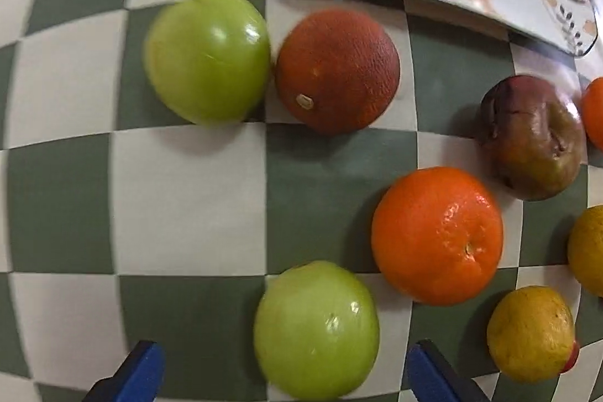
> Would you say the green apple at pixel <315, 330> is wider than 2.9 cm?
yes
